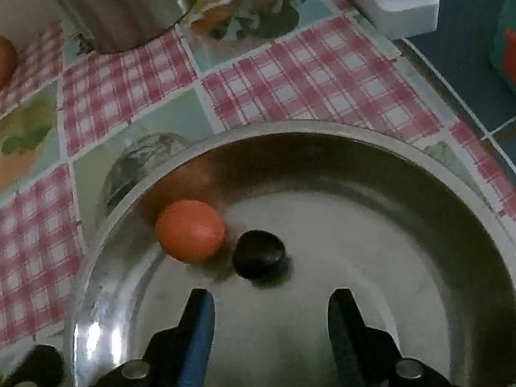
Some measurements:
If the round steel bowl at pixel (x=483, y=224) were slid sideways to the nearer side edge of the photo, which edge would it reach, right or left?
Right
With col = 1 - int(2 * x / width), which index would the round steel bowl at pixel (x=483, y=224) get, column 1 or column 0?
Column 0
